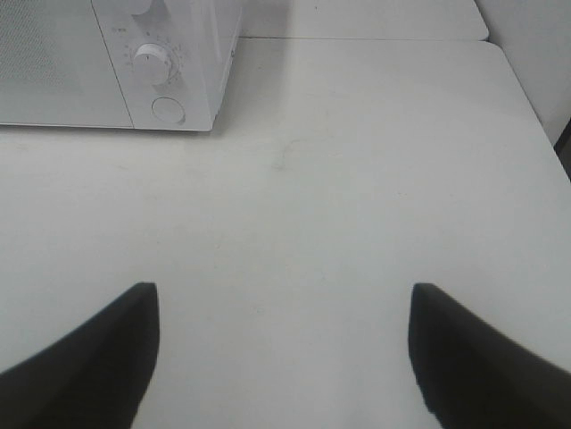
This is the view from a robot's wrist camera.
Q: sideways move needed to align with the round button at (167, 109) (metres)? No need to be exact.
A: 0.13 metres left or so.
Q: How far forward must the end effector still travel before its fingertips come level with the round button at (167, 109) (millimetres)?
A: About 412 millimetres.
